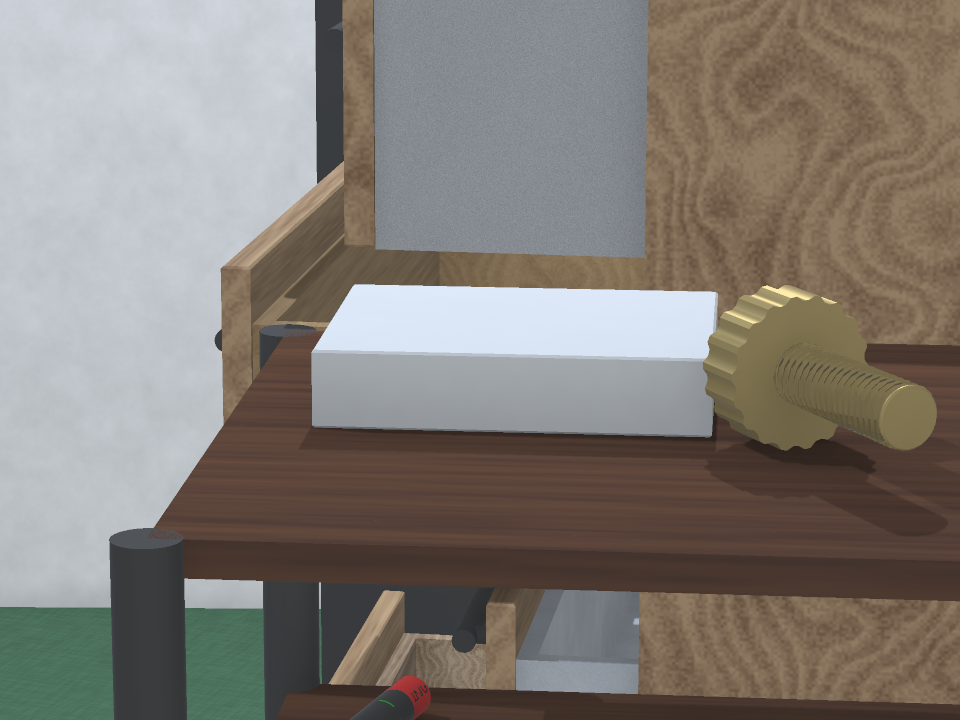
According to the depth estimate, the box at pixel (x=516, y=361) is 95 centimetres from the camera.
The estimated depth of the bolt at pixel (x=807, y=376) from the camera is 91 centimetres.
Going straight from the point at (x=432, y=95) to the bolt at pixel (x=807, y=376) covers 33 centimetres.
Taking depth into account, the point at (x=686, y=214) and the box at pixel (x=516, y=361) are 25 centimetres apart.
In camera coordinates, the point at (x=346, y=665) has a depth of 158 centimetres.
